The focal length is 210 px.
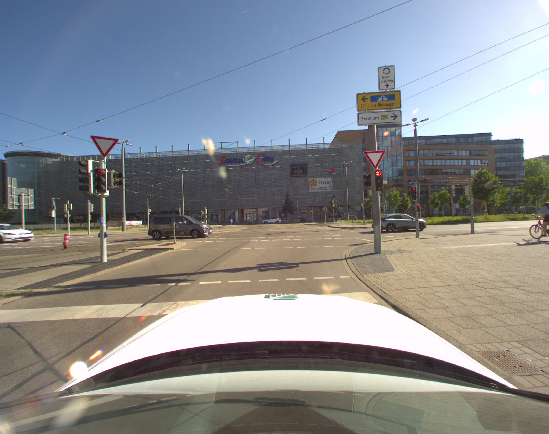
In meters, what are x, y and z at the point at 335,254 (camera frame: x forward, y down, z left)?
(8.23, 1.53, -2.30)

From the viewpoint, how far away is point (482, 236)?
11.3 meters

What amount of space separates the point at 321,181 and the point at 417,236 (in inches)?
1992

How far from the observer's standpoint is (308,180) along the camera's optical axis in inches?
2454

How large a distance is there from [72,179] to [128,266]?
292 ft

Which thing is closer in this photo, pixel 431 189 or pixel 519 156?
pixel 431 189

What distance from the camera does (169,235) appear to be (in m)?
14.9

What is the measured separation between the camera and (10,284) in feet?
15.1

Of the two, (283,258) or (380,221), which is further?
(380,221)

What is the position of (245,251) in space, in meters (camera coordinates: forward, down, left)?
(8.99, 1.56, 1.43)

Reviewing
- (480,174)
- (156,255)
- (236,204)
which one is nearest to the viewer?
(156,255)

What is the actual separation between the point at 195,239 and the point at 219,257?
712 cm

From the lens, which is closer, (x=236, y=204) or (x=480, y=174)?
(x=480, y=174)

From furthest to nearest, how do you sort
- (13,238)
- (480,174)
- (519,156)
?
(519,156) > (480,174) > (13,238)

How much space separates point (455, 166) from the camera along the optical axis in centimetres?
6740

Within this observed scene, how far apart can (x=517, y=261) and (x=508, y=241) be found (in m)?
5.16

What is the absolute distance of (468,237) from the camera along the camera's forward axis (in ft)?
37.6

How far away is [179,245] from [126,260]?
10.5 feet

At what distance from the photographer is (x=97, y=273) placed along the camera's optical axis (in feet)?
18.6

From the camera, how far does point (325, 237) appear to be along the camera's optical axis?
1388 centimetres

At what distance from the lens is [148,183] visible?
6502 cm

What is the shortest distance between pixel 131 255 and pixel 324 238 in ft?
33.8

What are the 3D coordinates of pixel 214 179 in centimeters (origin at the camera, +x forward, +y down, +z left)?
(6380, -1115, 1998)
